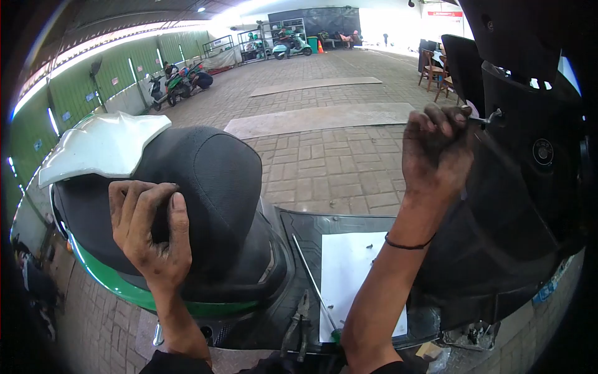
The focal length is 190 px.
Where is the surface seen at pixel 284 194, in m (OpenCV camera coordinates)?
(-0.107, 0.059, 1.251)

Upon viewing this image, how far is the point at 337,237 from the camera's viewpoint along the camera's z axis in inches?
20.32

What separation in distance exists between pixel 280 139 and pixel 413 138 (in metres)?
1.685

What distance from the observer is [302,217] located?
582mm

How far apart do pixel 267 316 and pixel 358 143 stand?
1478mm

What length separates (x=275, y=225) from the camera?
552 mm

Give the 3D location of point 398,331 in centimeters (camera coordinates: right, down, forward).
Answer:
(22.0, 32.9, 29.3)

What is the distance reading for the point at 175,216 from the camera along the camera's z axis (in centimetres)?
14.9

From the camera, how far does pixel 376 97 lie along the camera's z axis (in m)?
2.379

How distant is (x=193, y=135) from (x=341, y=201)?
1.018 meters

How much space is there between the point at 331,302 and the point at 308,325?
80 millimetres

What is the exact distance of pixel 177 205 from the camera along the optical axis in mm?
155

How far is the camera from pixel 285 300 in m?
0.393

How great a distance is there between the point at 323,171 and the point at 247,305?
3.672 ft

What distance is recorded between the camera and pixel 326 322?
0.349 m

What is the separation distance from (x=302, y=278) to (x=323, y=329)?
0.142 m

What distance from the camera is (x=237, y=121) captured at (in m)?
2.286

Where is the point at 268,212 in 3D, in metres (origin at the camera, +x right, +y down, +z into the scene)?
(-0.099, 0.085, 0.579)
